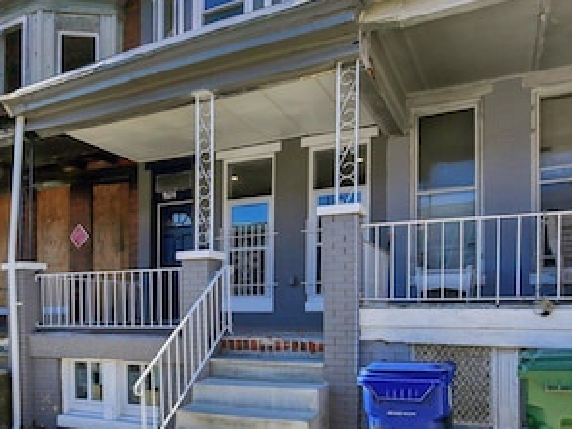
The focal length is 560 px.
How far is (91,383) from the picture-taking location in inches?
282

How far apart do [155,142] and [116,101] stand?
5.15 feet

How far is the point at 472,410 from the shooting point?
5.40 meters

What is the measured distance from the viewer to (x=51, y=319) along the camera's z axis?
7590 millimetres

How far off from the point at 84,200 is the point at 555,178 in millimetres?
7573

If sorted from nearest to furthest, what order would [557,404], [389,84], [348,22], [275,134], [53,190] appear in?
[557,404], [348,22], [389,84], [275,134], [53,190]

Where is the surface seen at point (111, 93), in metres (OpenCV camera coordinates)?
(-2.24, -1.53, 6.93)

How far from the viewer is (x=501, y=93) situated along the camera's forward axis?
24.0 ft

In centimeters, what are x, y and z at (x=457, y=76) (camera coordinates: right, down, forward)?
(209, -171, 722)

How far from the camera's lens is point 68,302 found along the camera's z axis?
7.75 m

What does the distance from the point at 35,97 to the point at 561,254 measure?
22.0 ft

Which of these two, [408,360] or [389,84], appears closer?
[408,360]

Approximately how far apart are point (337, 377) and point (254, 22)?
146 inches

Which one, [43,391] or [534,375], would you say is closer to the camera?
[534,375]

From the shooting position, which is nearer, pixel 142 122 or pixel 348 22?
pixel 348 22

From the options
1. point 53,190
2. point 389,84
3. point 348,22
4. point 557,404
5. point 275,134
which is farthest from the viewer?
point 53,190

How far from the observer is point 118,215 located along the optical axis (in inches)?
381

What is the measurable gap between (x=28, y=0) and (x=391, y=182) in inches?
311

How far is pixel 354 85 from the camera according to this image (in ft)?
18.5

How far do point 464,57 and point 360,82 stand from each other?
1.58 metres

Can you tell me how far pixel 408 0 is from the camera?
17.9 feet

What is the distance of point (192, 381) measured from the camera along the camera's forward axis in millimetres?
5653

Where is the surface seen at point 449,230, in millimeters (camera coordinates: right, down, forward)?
(2080, 226, 7423)
